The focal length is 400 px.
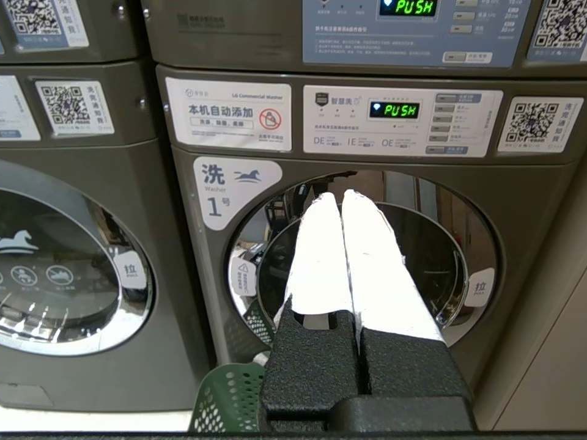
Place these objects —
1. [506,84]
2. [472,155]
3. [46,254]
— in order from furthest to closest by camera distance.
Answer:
[46,254], [472,155], [506,84]

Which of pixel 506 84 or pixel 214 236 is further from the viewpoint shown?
pixel 214 236

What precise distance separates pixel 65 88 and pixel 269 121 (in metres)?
0.318

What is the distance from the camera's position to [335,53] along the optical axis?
0.529 metres

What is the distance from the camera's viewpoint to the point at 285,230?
72.5 cm

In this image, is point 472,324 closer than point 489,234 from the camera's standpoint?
No

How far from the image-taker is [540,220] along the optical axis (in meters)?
0.690

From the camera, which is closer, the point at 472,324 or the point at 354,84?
the point at 354,84

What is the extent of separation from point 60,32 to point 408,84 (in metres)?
0.494

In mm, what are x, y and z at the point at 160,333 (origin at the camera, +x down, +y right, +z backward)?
(273, -318, -964)

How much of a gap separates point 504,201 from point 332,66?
1.224ft

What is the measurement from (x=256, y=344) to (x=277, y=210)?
0.381 metres

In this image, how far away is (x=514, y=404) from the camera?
0.994 m

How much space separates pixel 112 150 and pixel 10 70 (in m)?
0.173

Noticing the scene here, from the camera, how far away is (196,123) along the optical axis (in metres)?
0.619

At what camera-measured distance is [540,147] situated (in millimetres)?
597

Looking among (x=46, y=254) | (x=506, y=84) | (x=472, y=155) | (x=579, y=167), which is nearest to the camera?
(x=506, y=84)

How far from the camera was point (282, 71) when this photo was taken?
1.814 ft

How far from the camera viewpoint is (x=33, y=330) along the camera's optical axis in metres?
0.962

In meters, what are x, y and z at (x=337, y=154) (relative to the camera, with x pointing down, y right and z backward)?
(-0.102, 0.069, -0.618)

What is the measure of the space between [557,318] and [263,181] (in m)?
0.683

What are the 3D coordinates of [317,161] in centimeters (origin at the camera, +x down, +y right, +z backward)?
(-9.3, 3.7, -62.9)

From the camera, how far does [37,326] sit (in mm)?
958
